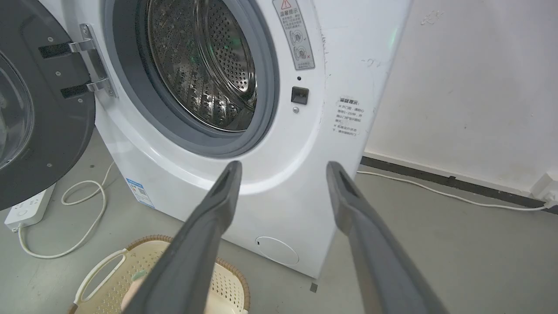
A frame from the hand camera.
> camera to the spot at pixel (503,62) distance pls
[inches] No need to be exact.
about 22 in
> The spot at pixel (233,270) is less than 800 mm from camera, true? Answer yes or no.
yes
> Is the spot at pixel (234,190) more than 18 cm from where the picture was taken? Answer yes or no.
no
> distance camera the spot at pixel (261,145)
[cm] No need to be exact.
about 37 cm
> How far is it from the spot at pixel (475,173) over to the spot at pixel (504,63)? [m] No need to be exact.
about 0.38 m
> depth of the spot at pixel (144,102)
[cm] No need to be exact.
about 43 cm
